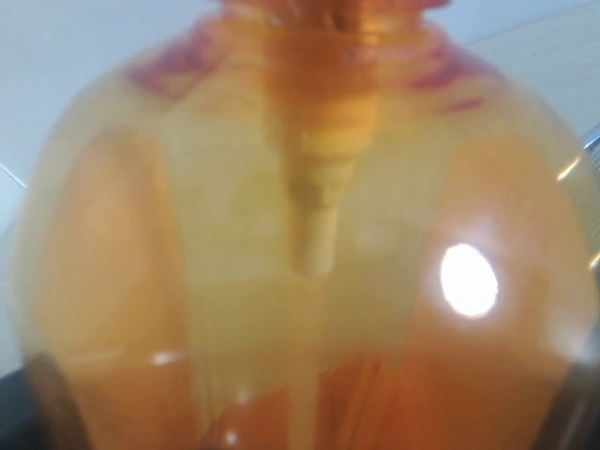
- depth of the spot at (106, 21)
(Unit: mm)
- The z-distance from the camera to the spot at (106, 21) is 454 mm.
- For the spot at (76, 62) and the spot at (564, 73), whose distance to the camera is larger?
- Out of the spot at (76, 62) and the spot at (564, 73), the one further from the camera is the spot at (76, 62).
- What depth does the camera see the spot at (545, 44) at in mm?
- From the viewpoint of this photo, the spot at (545, 44) is 400 mm away.
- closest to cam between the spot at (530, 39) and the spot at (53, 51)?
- The spot at (530, 39) and the spot at (53, 51) differ in depth, and the closer of them is the spot at (530, 39).
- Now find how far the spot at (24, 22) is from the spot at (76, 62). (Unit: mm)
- The direct distance between the spot at (76, 62) and the spot at (24, 22) works out to 57 mm.
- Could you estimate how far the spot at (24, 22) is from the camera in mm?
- In this image, the depth of the spot at (24, 22) is roughly 467 mm.
